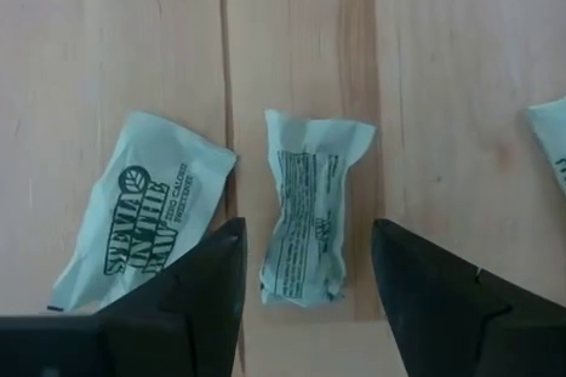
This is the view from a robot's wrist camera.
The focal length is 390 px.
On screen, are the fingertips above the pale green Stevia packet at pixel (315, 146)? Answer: No.
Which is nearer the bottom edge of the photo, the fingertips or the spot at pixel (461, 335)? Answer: The spot at pixel (461, 335).
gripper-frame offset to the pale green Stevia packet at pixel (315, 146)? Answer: Right: 0.1 centimeters / up: 2.4 centimeters / forward: 0.6 centimeters.
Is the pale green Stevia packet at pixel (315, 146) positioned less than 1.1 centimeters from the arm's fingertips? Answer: No.
